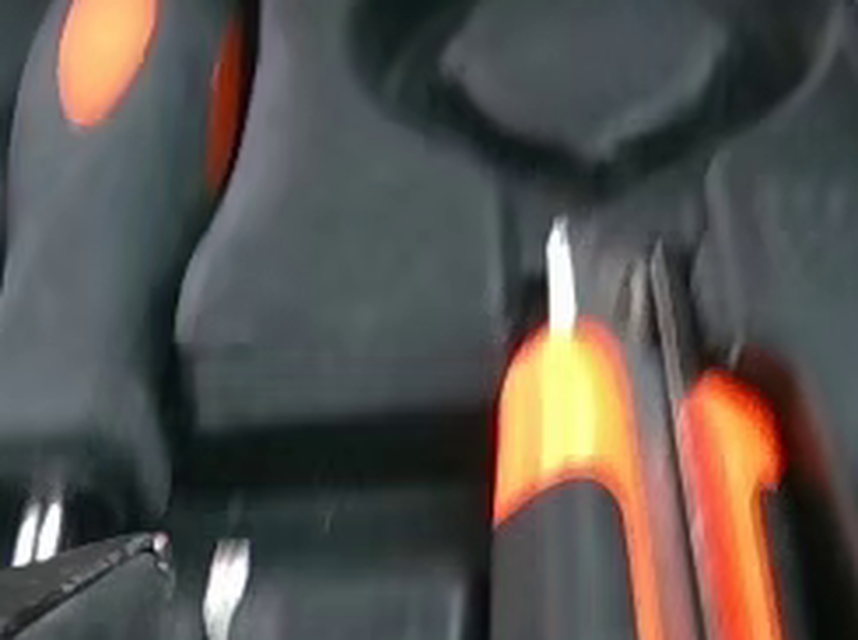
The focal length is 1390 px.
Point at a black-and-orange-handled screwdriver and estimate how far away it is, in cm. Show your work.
Location: (127, 106)
Endpoints: (9, 217), (191, 252)
Size in pixels = √((191 − 9)² + (252 − 217)²) = 185 px
Physical size ≈ 2.0 cm
Distance = focal length × physical size / size in pixels = 1390 × 2.0 / 185 = 15.0 cm
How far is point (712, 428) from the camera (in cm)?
12.7
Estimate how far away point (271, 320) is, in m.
0.139
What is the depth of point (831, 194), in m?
0.144
